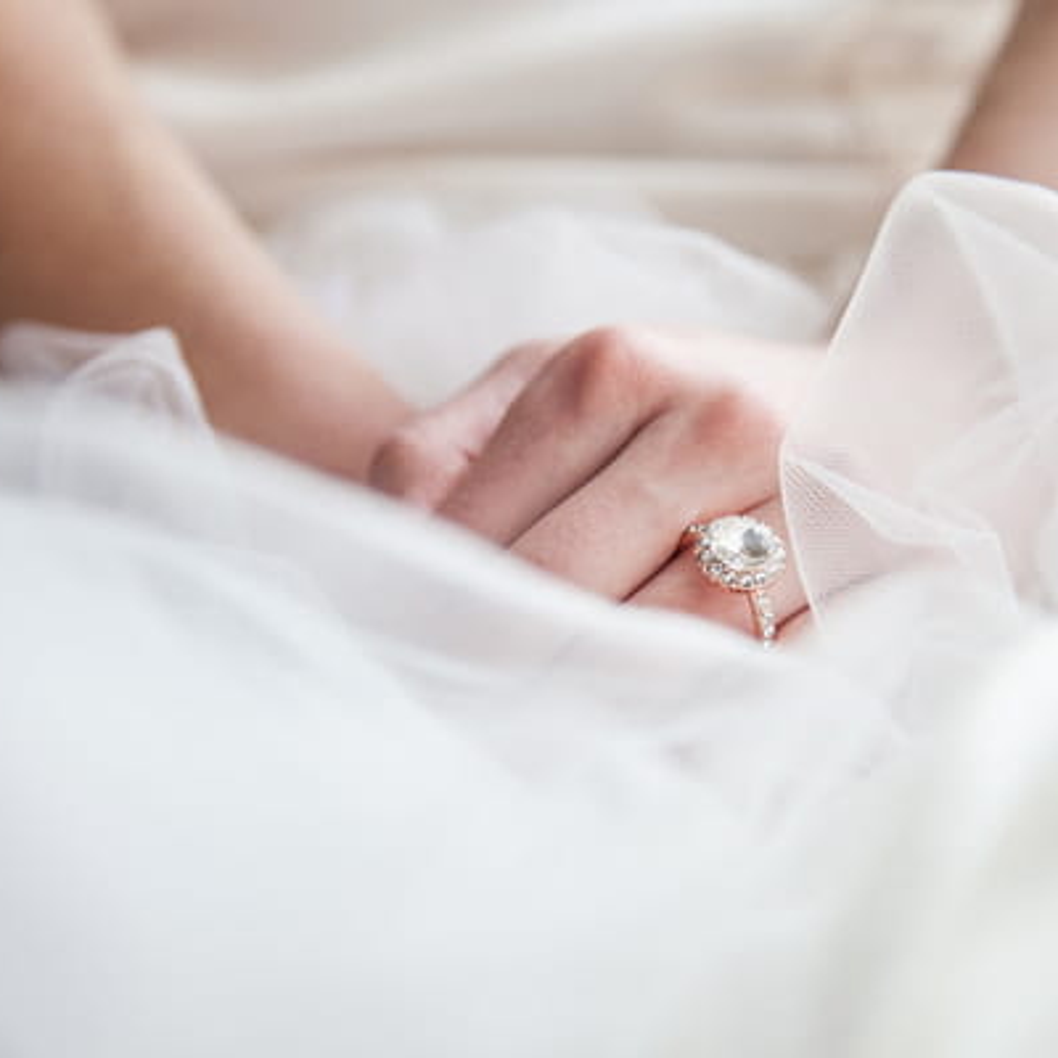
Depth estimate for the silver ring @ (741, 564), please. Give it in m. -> 0.330
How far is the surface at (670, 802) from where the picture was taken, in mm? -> 273
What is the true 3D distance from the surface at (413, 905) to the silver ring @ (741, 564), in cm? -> 9.1
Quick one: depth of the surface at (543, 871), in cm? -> 26.5
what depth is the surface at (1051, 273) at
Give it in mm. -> 326
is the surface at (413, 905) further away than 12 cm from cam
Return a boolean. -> true
